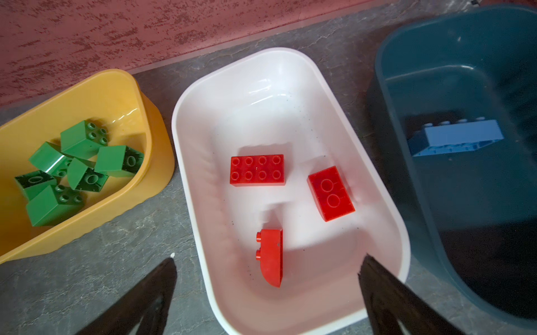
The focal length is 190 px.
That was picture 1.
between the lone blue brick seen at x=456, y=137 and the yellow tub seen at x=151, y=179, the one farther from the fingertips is the lone blue brick.
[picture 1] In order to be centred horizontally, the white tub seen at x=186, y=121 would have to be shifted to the right.
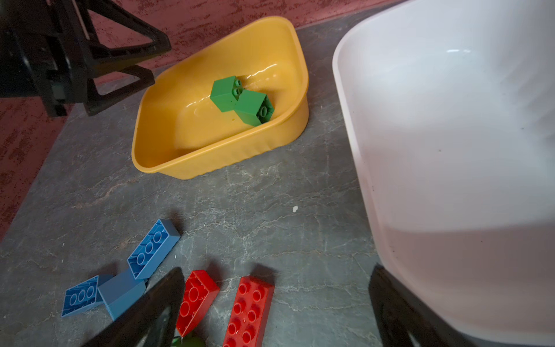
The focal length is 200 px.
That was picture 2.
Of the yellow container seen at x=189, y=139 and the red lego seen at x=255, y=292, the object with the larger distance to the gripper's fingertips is the yellow container.
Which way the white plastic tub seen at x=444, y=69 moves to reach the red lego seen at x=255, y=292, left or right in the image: left.
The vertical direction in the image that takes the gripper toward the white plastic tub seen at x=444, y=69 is up.
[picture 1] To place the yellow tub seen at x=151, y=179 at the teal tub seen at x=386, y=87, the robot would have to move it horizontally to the right in the image.
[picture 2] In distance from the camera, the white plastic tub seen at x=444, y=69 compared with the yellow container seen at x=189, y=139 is closer.
